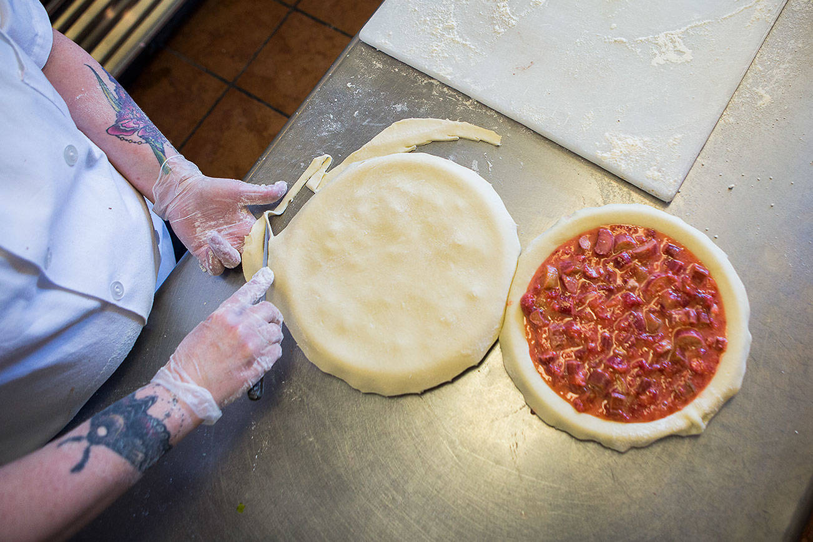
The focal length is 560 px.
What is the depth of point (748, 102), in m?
0.65
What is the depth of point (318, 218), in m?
0.65
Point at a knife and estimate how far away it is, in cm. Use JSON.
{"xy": [258, 387], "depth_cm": 60.2}
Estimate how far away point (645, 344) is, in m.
0.55
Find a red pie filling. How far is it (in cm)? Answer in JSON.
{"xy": [625, 323], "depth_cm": 55.7}
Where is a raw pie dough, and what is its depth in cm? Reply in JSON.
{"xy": [395, 272], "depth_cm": 60.9}
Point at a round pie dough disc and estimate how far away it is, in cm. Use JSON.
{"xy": [587, 421], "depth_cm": 54.8}
